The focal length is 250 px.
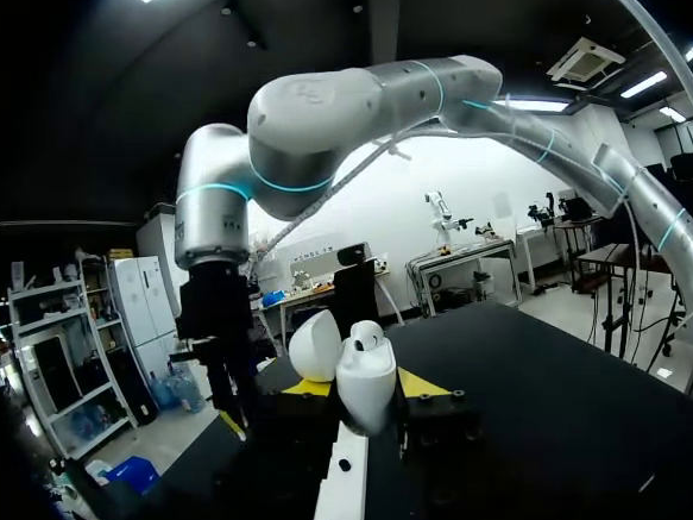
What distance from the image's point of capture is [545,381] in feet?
0.732

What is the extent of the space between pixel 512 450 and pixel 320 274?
10.095 ft

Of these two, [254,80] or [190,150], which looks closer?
[190,150]

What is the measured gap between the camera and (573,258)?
187.4 centimetres

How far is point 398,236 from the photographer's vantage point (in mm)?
3024

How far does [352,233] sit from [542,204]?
8.911 feet

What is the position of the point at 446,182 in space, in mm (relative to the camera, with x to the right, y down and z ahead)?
(1248, -1005, 2915)

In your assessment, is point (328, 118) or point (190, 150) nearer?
point (328, 118)

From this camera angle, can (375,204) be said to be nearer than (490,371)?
No

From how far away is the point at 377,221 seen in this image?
10.084ft

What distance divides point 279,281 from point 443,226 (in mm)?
2172

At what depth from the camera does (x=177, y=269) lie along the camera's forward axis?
313.0cm

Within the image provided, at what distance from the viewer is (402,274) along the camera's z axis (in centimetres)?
300.6

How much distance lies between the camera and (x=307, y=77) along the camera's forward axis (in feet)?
0.625

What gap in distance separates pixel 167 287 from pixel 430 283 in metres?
3.550

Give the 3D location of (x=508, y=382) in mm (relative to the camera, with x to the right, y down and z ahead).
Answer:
(221, 168, 264)

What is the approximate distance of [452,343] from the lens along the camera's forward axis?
0.458m
